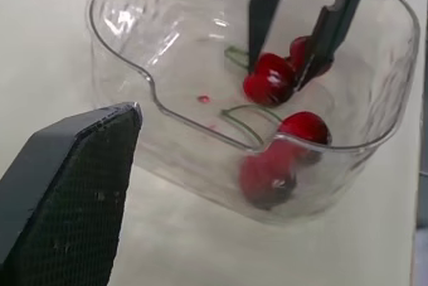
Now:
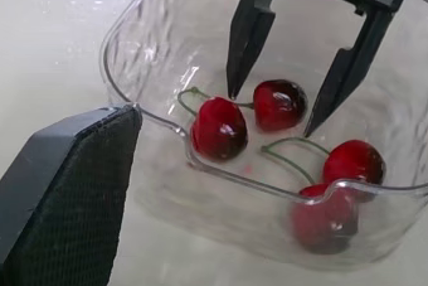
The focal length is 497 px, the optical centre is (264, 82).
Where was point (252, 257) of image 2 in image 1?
[203, 201]
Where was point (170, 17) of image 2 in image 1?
out of view
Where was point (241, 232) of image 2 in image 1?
[195, 178]
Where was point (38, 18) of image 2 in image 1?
out of view
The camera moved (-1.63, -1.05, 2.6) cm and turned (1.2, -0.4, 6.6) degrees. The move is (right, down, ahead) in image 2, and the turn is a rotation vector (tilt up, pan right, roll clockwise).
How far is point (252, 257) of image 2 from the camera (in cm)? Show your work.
In image 1: (203, 201)
Lens distortion: small
Without the rotation = (203, 201) rotated by (-1.2, 0.4, -6.6) degrees = (221, 218)
Shift in y = 218 - 257 = -39 px
Pixels from centre = 218 - 82 = 136 px
Depth = (focal length * move down - pixels from centre * move ahead) / shift = (497 * (-1.05) - 136 * 2.6) / (-39) = (-521.85 - 353.6) / (-39) = -875.45 / (-39) = 22.4 cm
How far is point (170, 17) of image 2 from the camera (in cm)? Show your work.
In image 1: out of view, so can't triangulate
Estimated depth: about 30.1 cm
